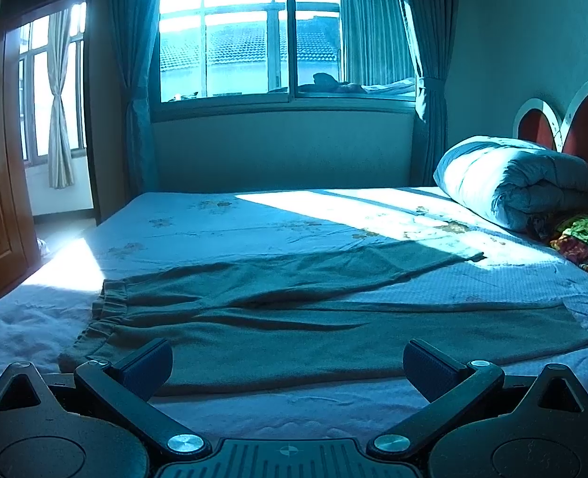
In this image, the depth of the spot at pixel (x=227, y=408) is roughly 0.36 m.
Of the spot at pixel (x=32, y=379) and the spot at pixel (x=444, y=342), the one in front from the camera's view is the spot at pixel (x=32, y=379).
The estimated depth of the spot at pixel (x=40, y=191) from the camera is 3.15 m.
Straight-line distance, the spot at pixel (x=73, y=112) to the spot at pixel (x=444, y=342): 3.89 m.
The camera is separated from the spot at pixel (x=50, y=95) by 2.96 m.
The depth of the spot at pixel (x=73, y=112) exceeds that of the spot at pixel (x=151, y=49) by 1.40 m.
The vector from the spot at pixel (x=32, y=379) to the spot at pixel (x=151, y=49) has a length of 2.02 m.
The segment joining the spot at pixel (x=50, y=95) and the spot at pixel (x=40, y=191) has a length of 1.08 m.
